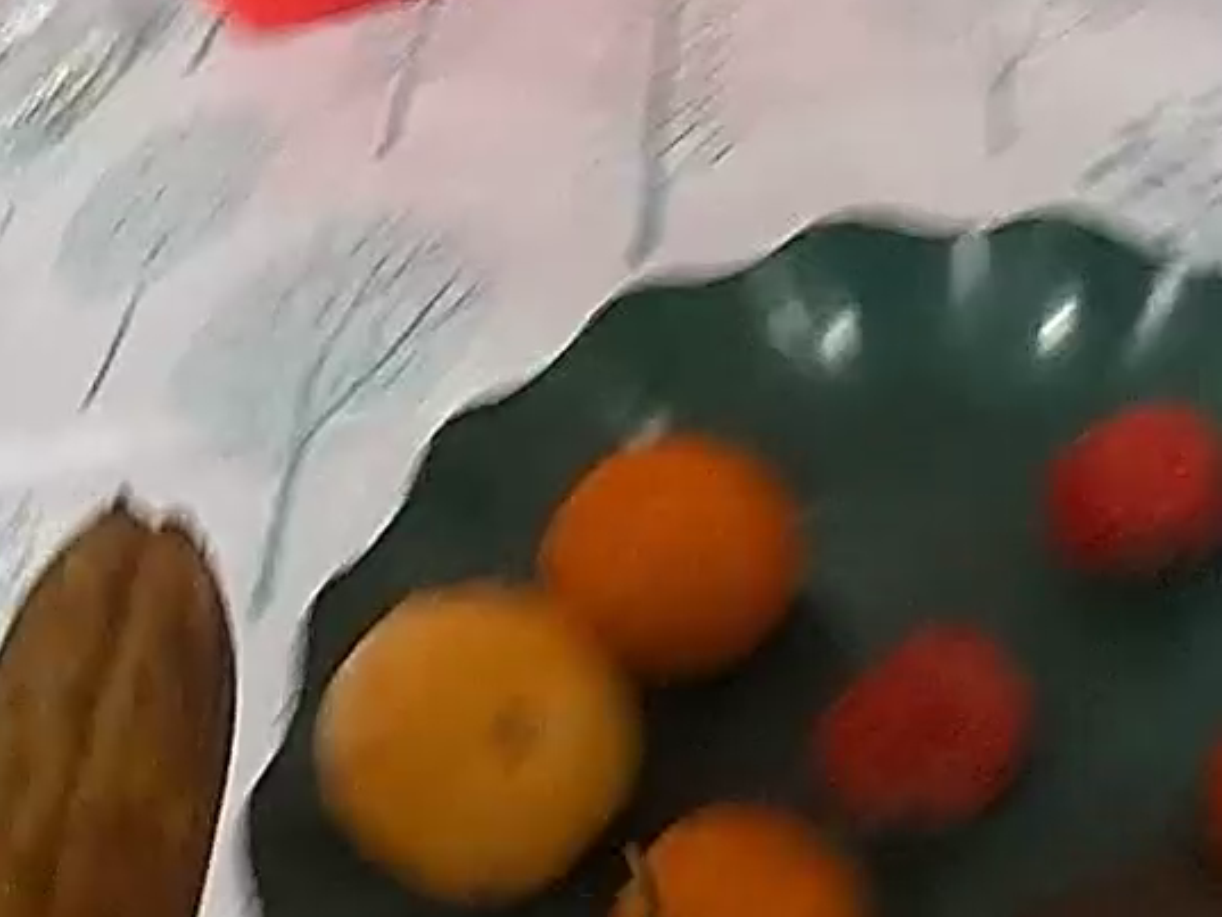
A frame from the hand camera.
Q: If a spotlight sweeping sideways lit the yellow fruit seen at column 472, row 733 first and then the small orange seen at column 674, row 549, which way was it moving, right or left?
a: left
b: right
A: b
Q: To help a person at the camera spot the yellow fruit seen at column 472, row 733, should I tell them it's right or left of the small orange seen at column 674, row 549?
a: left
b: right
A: a
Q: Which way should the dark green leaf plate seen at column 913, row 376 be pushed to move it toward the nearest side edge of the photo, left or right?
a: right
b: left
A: a
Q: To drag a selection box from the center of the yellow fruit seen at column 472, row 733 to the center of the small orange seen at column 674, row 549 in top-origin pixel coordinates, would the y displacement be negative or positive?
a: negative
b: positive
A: a
